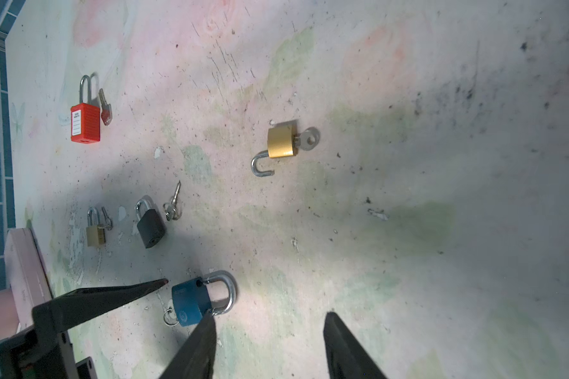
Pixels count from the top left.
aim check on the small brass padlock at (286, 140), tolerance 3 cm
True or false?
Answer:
false
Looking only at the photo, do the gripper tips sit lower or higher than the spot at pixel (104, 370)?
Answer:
The gripper tips are higher in the photo.
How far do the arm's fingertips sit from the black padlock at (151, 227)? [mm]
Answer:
I estimate 187 mm.
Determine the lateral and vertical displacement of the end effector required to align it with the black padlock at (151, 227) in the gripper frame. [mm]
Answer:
To line the gripper up with the black padlock at (151, 227) in its own frame, it should move 122 mm left and 41 mm down.
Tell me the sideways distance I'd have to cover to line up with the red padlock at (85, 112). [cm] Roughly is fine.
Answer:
My estimate is 24 cm left.
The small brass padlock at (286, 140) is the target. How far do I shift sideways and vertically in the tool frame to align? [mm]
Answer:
Move the gripper 16 mm right and 54 mm up.
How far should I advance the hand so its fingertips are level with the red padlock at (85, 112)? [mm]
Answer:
Around 252 mm to go.
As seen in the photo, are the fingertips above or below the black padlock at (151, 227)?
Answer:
The fingertips appear below the black padlock at (151, 227) in the photo.
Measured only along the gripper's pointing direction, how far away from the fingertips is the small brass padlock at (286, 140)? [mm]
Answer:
Looks like 94 mm.
